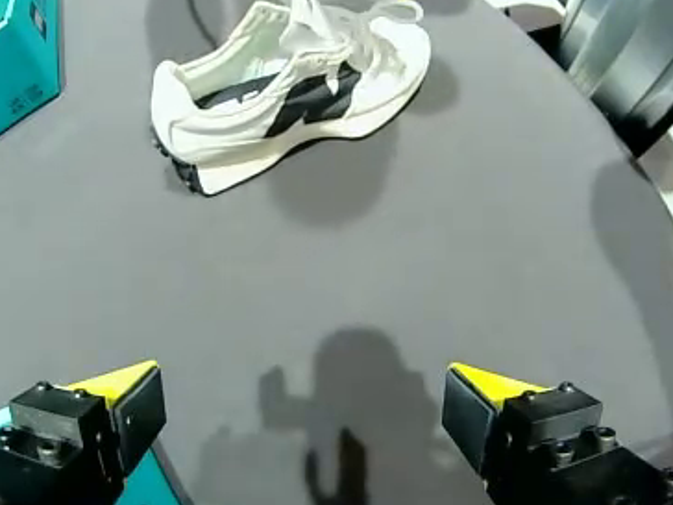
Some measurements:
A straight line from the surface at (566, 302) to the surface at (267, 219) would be 0.291 m long.
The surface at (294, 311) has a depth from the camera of 0.317 m.
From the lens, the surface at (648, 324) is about 0.317 m away.
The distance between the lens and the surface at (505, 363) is 0.306 m.
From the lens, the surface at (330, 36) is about 0.282 m away.
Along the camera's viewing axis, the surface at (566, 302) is 0.324 m out.
